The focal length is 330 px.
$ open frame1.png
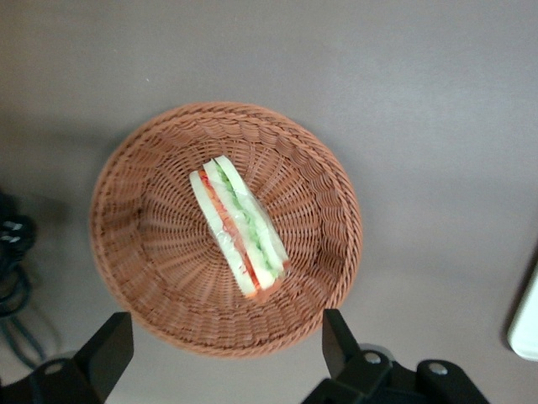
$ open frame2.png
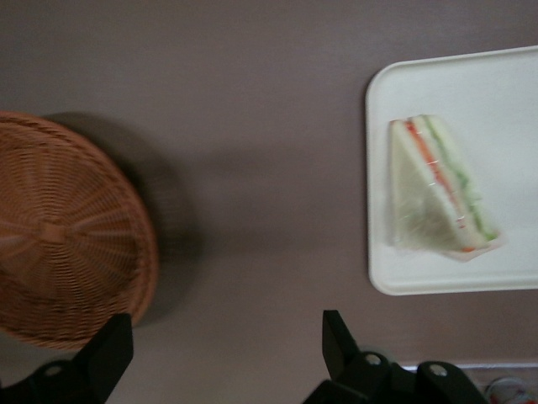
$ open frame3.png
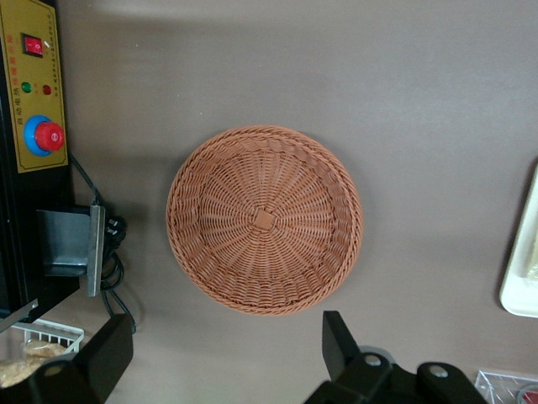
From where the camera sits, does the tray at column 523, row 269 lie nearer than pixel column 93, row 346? no
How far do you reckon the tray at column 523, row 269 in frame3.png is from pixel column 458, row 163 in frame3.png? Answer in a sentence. That's roughly 20.2 centimetres.
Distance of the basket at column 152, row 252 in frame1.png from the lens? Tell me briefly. About 40.0 centimetres from the camera.
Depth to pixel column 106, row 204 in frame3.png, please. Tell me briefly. Approximately 56.2 centimetres.
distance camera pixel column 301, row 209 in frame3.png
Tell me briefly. 50.8 centimetres or so.
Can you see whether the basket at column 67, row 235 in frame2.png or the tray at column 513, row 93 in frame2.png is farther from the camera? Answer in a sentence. It would be the basket.
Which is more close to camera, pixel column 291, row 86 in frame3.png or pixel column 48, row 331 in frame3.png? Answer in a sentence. Pixel column 291, row 86 in frame3.png is nearer the lens.
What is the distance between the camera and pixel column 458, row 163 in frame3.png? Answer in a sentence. That's 48.1 centimetres.
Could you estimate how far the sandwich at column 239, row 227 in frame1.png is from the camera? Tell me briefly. 30.0 centimetres.
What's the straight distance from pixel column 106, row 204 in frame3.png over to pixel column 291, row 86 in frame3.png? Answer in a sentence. My estimate is 36.9 centimetres.
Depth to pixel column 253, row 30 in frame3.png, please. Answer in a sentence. That's 46.7 centimetres.
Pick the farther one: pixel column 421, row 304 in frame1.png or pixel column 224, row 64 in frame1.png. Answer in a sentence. It's pixel column 421, row 304 in frame1.png.
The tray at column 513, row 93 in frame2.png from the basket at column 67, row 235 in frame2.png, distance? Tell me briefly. ~52.9 centimetres
